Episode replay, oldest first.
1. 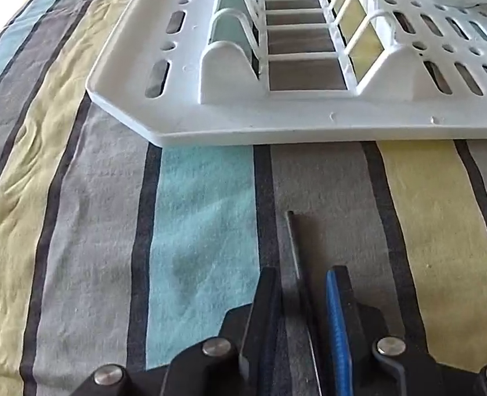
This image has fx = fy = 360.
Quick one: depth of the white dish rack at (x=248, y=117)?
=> 15.6 cm.
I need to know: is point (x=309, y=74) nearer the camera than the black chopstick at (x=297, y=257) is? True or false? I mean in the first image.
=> False.
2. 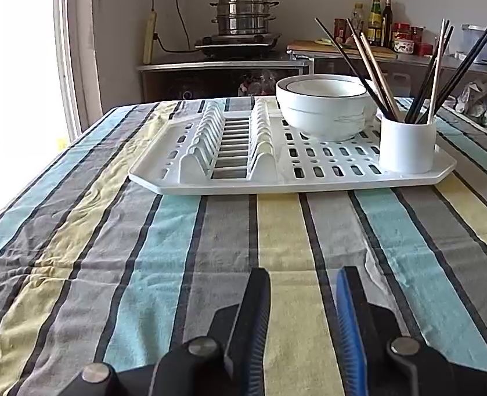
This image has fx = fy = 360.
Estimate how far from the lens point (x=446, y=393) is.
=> 5.6 cm.
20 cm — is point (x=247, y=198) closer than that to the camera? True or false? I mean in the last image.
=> False.
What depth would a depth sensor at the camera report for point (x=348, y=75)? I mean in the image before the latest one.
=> 17.2 cm.
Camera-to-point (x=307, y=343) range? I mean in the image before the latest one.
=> 11.6 cm.
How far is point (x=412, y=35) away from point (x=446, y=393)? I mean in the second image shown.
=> 179.8 cm.
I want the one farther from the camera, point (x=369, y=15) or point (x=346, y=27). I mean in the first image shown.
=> Point (x=346, y=27).
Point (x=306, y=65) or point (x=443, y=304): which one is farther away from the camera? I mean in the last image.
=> Point (x=306, y=65).
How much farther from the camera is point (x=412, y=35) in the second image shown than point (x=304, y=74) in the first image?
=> 128.0 cm.
